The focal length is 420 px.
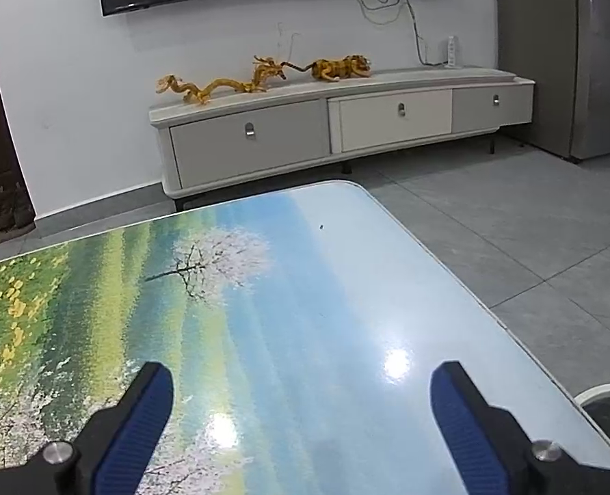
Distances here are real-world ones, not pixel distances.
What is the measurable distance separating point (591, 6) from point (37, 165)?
2558 mm

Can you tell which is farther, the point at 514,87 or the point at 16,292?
the point at 514,87

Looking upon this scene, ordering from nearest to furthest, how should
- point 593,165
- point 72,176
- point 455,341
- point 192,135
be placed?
point 455,341 < point 192,135 < point 72,176 < point 593,165

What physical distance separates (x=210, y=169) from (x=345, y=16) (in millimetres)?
914

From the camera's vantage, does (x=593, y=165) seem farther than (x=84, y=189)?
Yes

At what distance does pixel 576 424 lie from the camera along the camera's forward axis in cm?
19.7

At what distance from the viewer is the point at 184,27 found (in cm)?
143.1

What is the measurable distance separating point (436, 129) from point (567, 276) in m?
0.940

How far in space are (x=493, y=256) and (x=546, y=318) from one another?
0.301 meters

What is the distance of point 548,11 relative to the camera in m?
1.572

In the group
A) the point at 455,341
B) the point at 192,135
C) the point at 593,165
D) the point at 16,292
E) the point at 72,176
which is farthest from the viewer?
the point at 593,165

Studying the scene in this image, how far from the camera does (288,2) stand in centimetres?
152.2

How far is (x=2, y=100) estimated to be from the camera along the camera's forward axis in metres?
1.282

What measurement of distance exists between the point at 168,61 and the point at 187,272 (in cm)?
139.4

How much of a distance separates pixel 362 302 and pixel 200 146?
122.2 cm

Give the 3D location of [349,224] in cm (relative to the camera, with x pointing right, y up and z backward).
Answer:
(4.5, 2.3, -42.8)

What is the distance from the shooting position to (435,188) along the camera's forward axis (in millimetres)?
1610

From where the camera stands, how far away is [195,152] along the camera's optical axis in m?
1.403

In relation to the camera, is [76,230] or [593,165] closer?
[76,230]

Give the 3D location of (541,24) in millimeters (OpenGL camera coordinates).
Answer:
(1186, 1125, -1646)

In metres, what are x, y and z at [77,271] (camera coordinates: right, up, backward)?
(-0.242, -0.024, -0.401)

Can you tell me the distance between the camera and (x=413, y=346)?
274 mm

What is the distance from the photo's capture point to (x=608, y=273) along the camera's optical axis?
1.018 metres
